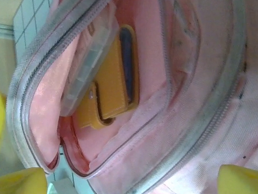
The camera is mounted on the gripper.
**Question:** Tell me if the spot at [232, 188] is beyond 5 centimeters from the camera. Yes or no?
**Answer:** Yes

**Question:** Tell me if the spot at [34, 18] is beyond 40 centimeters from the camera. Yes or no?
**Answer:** Yes

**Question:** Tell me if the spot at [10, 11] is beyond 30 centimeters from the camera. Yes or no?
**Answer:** Yes

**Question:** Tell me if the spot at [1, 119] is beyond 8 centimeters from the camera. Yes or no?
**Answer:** Yes

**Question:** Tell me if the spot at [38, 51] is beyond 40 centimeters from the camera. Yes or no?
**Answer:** No

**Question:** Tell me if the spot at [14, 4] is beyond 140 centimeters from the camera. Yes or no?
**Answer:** No

